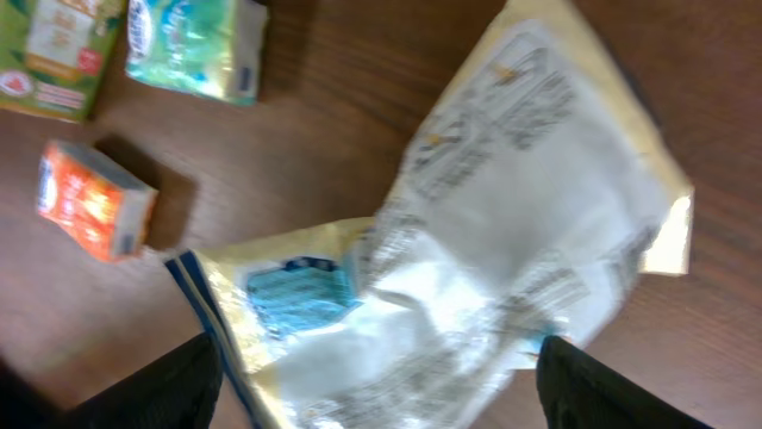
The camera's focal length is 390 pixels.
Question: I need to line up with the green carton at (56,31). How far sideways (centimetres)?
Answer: Left: 19.1 cm

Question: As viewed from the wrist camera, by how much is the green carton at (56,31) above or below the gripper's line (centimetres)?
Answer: Up: 7.5 cm

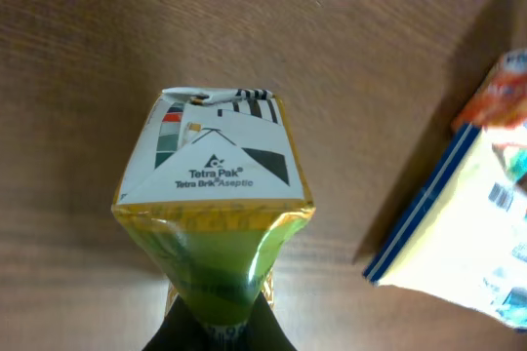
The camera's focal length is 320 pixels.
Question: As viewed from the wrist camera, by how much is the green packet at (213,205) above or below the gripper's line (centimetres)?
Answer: Up: 4.2 cm

